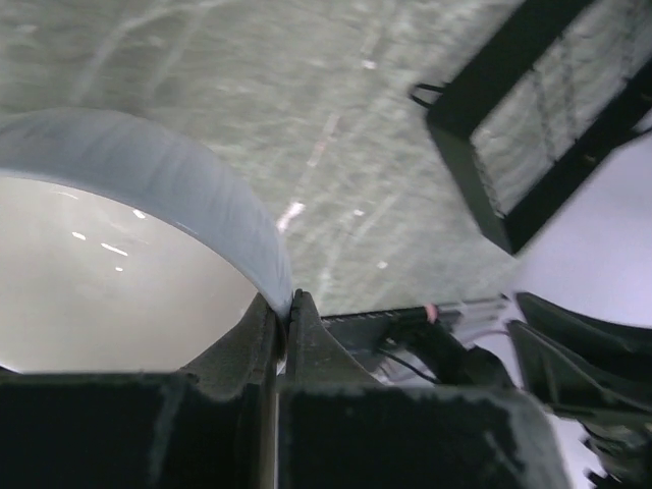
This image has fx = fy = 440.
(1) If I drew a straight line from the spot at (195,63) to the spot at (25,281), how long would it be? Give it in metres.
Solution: about 0.157 metres
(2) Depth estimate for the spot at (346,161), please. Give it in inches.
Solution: about 14.8 inches
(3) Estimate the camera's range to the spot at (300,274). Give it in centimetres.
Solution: about 42.9 centimetres
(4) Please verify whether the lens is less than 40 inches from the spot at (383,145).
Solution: yes
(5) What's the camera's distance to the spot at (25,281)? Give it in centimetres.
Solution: about 14.9 centimetres
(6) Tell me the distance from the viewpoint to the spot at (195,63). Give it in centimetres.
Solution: about 24.9 centimetres
